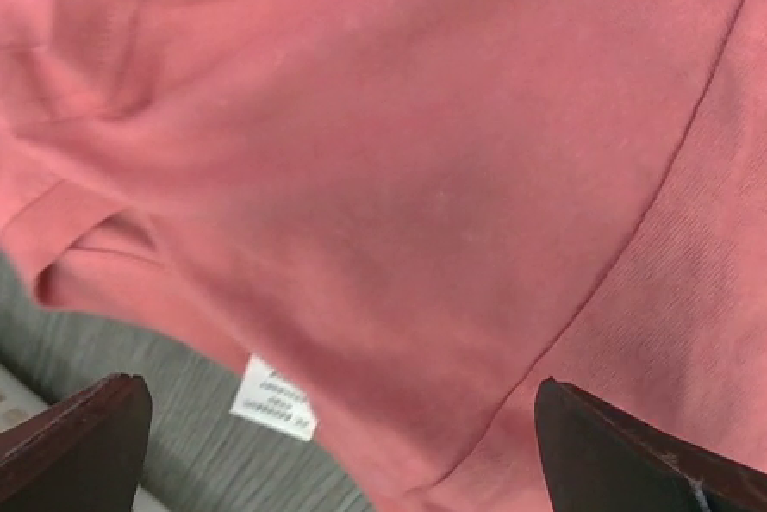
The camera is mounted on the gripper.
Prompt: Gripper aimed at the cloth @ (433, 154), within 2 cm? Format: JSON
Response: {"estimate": false}

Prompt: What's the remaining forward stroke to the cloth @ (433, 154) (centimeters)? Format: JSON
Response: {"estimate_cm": 4.8}

